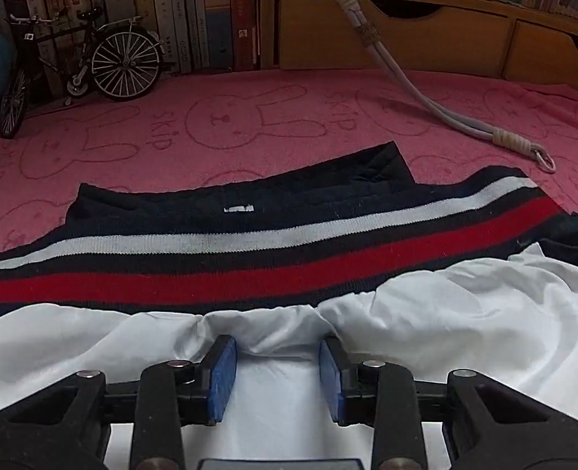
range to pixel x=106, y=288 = 15.5 centimeters
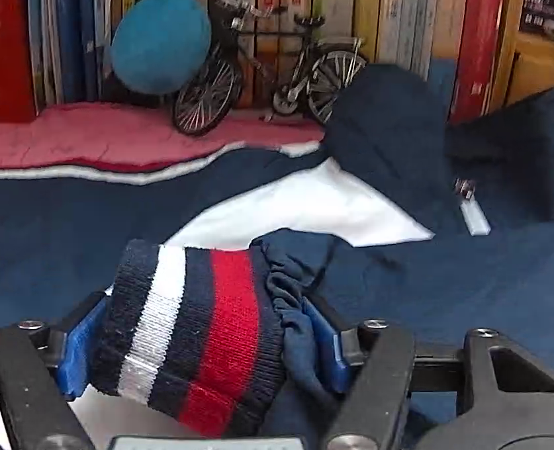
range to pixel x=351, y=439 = 6.5 centimeters
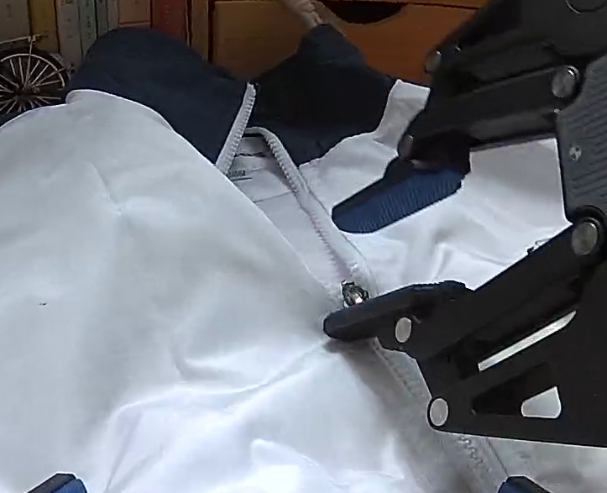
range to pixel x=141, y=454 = 14.9 centimeters
